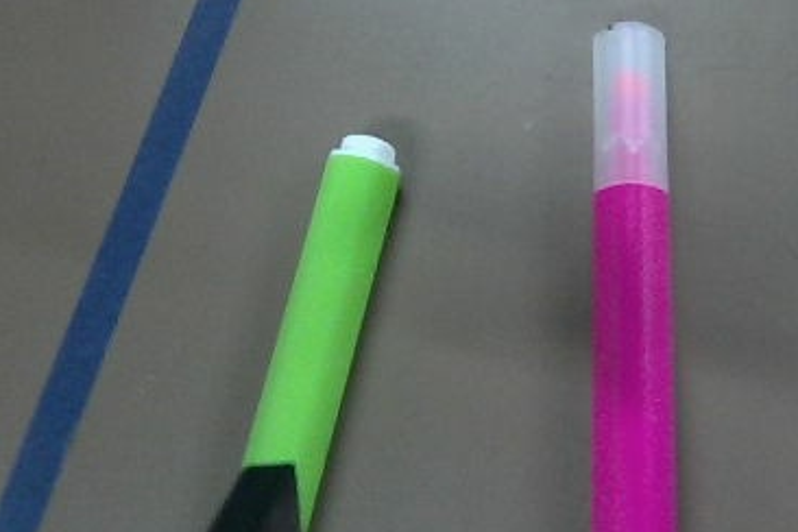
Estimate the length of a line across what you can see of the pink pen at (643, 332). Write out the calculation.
Real span ≈ 1.5 cm
Endpoints: (594, 332), (672, 332)
Apparent span = 672 - 594 = 78 px
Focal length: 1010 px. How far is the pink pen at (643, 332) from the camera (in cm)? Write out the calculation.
Distance from the camera = focal length · real span / apparent span = 1010 · 1.5 / 78 = 19.4 cm
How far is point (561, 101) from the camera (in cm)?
22.4
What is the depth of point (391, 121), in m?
0.225
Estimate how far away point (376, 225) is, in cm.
20.9
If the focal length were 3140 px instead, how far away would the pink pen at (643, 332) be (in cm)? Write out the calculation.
Distance from the camera = focal length · real span / apparent span = 3140 · 1.5 / 78 = 60.4 cm
